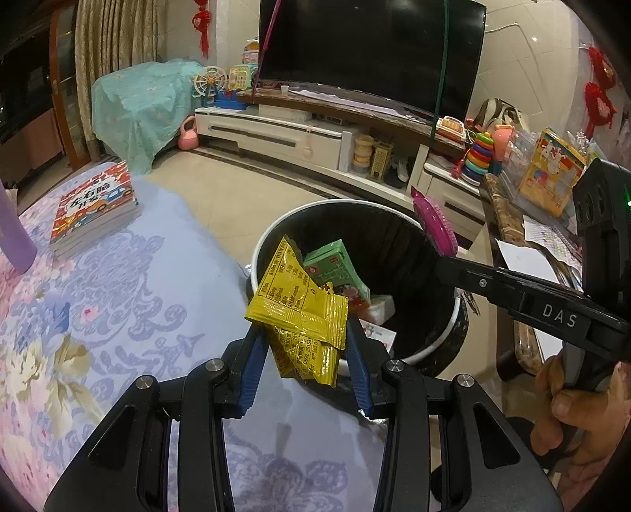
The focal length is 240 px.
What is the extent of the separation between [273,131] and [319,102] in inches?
12.28

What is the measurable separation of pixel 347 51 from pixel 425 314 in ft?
4.179

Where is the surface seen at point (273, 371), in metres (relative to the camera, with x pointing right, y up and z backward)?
(-0.022, -0.082, -0.165)

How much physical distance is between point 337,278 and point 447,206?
91.6 centimetres

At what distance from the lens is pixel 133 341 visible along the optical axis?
166 mm

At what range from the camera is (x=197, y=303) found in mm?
197

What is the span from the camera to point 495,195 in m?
0.488

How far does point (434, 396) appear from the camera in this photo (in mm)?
63

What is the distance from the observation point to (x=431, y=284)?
0.781 feet

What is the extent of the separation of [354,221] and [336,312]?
0.198 meters

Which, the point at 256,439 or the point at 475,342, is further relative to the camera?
the point at 475,342

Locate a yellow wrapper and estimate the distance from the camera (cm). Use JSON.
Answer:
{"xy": [301, 307], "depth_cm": 10.5}

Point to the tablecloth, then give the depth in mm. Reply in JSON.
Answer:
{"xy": [118, 295], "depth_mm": 195}

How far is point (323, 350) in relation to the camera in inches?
3.87

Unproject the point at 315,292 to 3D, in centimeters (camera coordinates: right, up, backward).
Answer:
(0.5, -1.5, -11.1)

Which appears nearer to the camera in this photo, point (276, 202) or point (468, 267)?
point (468, 267)

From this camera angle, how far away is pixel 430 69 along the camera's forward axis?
732mm

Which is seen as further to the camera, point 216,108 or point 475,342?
point 216,108

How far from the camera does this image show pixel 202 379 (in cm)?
6.8

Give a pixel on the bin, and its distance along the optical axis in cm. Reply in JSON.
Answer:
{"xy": [394, 220], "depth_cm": 27.5}
